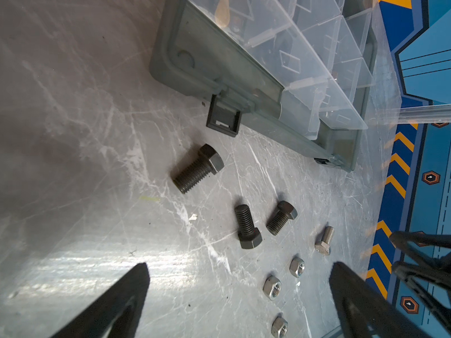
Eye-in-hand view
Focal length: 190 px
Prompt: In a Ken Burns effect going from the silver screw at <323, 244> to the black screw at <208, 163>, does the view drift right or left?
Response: left

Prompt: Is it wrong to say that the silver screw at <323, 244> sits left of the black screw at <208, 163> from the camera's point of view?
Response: yes

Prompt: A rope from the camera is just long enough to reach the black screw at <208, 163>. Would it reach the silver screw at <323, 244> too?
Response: no

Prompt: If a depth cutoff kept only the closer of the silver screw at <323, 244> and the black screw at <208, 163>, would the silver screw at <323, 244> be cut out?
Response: yes

